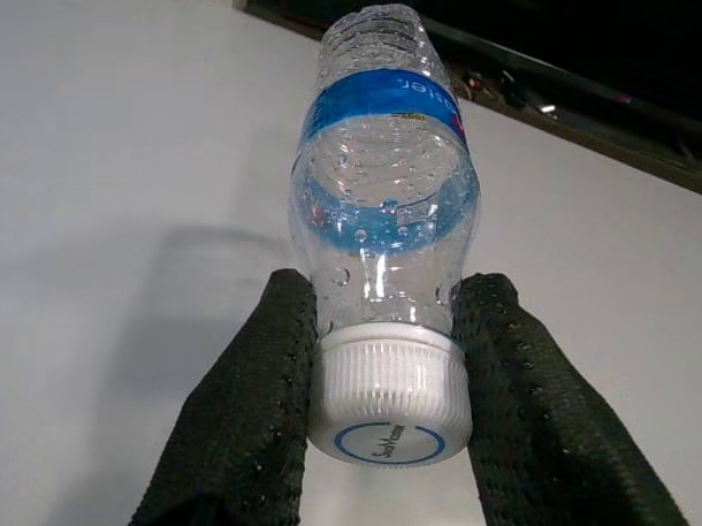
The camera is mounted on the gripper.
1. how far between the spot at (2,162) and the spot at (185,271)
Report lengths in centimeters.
10.9
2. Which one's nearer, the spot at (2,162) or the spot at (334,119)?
spot at (334,119)
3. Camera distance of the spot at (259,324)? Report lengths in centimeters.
7.6
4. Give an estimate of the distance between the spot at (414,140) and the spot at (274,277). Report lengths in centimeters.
4.8
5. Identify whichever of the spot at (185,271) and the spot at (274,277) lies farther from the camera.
spot at (185,271)
